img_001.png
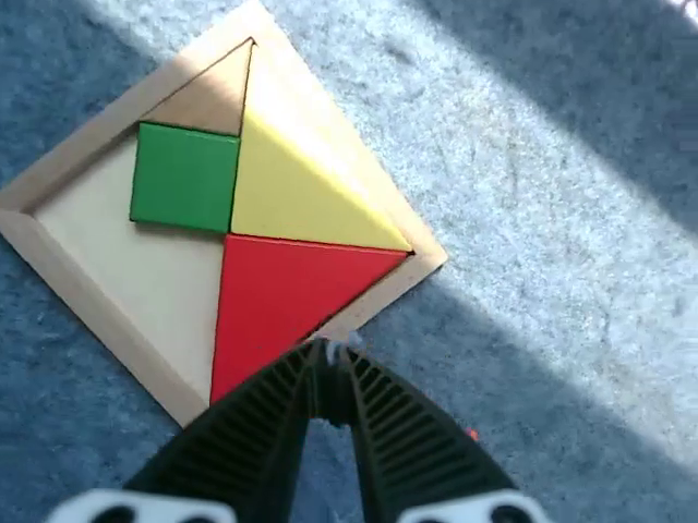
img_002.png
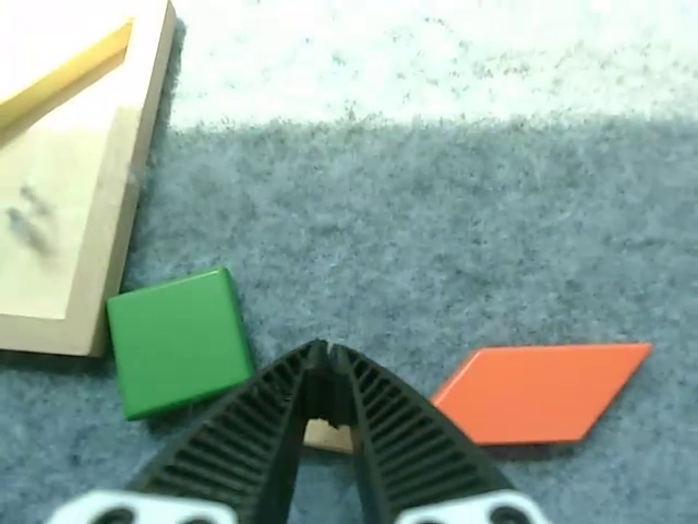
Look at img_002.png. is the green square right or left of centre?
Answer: left
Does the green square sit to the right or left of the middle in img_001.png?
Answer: left
